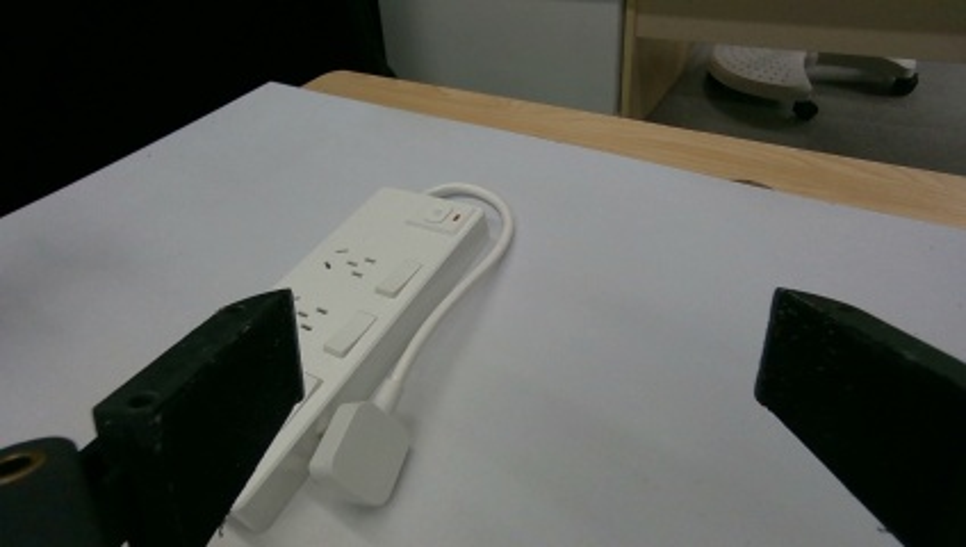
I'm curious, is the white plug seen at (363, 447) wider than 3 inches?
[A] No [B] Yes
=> A
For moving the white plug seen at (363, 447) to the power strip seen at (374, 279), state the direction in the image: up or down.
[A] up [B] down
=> A
